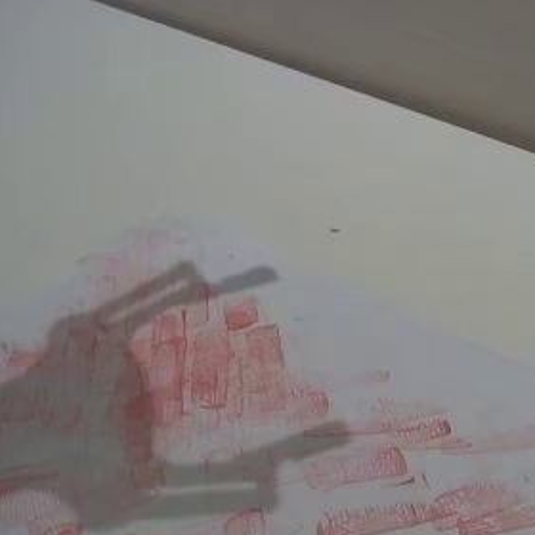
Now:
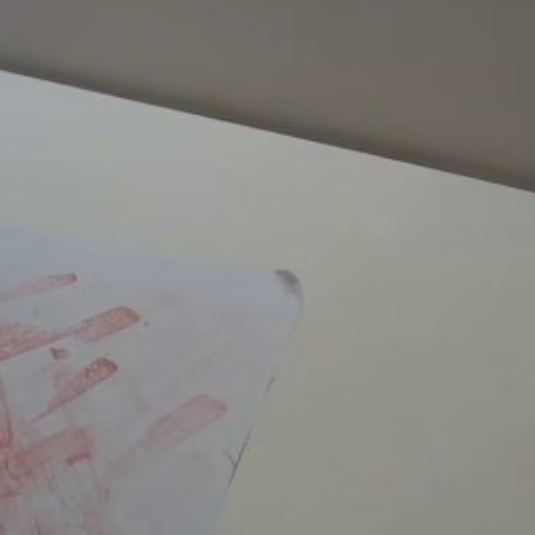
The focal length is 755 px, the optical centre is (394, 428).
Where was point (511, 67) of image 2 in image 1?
out of view
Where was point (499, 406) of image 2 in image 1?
out of view
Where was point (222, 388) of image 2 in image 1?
out of view
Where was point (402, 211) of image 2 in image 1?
out of view
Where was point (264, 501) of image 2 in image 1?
out of view
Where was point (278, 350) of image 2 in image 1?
out of view
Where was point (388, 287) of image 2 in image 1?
out of view
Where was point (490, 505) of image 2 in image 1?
out of view
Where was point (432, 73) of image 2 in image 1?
out of view
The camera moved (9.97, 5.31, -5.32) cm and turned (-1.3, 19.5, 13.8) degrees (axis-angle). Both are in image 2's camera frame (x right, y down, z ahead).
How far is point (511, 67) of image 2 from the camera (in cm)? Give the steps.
Same point in image 1: out of view, so can't triangulate
Depth by eye ≈ 31.6 cm
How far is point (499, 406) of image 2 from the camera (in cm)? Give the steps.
Same point in image 1: out of view, so can't triangulate
Depth by eye ≈ 27.0 cm
